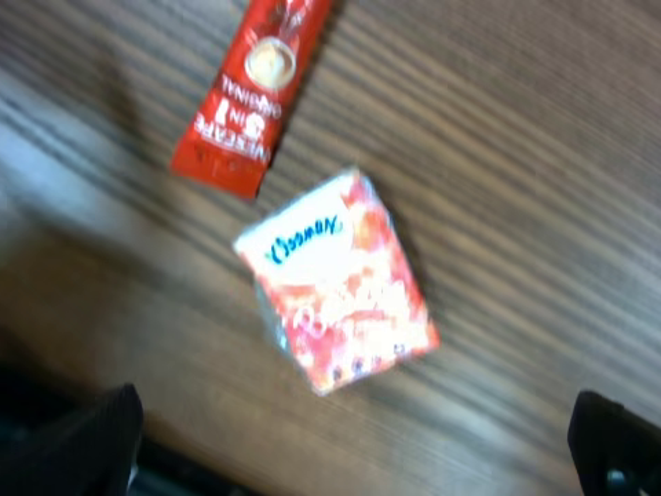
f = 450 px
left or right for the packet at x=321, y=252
left
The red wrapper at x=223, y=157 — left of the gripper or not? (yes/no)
yes
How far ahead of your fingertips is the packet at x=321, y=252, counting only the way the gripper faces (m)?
~0.072 m
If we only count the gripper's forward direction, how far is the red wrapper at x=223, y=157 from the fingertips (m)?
~0.099 m
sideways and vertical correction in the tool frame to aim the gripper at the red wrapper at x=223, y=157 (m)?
0.051 m left, 0.031 m up
